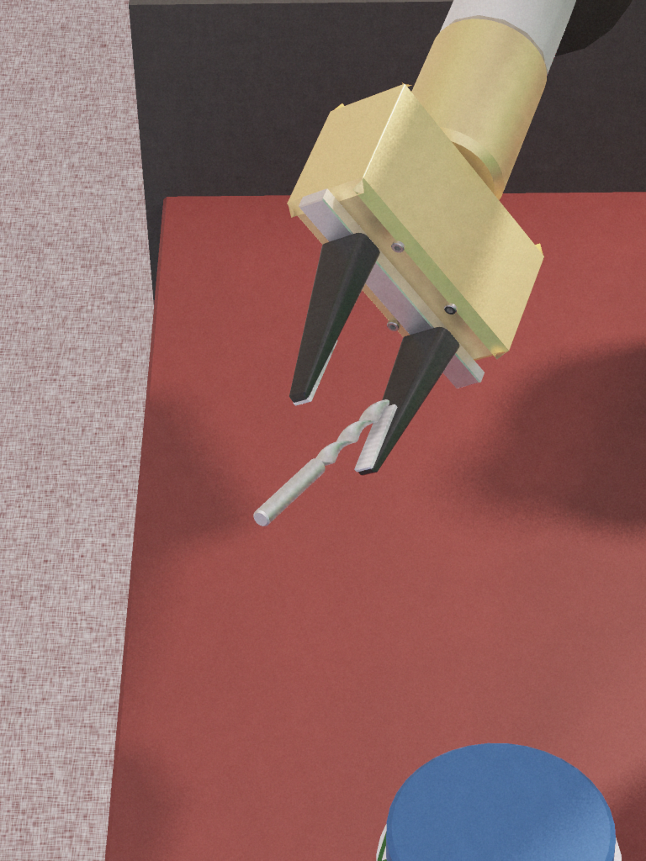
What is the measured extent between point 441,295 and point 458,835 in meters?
0.198

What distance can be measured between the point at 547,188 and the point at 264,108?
0.523 ft

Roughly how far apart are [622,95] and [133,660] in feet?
1.358

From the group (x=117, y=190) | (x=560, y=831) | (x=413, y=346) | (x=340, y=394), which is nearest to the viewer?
(x=560, y=831)

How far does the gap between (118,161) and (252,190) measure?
5.292ft

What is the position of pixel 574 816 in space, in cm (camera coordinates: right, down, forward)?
(8.8, 13.6, 87.1)

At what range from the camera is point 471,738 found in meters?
1.051

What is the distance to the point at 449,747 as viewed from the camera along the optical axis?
1.047 metres

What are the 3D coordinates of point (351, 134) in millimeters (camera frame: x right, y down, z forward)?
(10, -109, 916)

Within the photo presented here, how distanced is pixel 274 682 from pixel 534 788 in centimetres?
21.9

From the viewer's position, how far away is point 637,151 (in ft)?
4.291

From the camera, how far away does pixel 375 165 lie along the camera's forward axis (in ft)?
2.932

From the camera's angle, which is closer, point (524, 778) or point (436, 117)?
point (524, 778)

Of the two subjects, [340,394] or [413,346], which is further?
[340,394]

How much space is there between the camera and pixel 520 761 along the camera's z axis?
88.9cm

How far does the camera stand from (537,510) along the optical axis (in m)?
1.150

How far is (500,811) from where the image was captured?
87.3cm

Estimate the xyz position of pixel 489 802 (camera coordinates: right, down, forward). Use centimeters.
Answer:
(5.9, 13.2, 87.6)

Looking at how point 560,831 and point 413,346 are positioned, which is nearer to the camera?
point 560,831

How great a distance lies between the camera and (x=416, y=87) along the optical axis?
96.7 centimetres

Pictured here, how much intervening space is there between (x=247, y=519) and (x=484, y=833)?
315 mm

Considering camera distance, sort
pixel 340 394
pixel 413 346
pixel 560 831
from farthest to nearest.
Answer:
pixel 340 394
pixel 413 346
pixel 560 831

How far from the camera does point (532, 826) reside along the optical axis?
0.868 m
